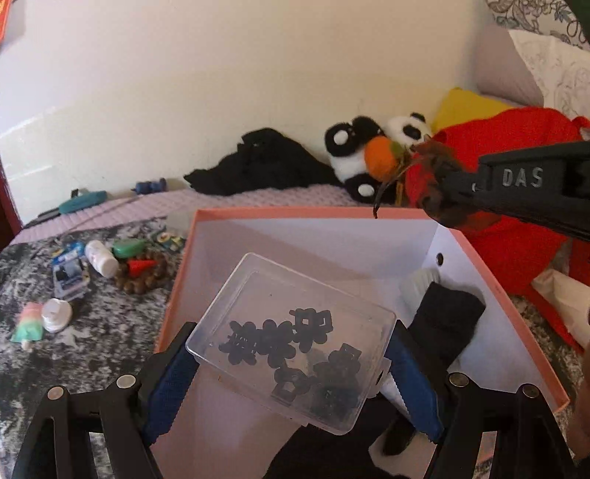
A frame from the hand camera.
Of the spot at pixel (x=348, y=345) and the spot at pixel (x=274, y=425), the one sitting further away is the spot at pixel (x=274, y=425).
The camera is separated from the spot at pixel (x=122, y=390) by 5.5 centimeters.
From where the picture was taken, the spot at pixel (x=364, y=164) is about 55.5 centimeters away.
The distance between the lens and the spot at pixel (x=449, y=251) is 30.4 centimeters.
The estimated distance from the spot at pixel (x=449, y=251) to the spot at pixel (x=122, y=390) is 38.8 centimeters.
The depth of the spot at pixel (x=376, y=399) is 20.6 centimeters.
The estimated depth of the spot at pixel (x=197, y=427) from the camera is 19.6 centimeters.
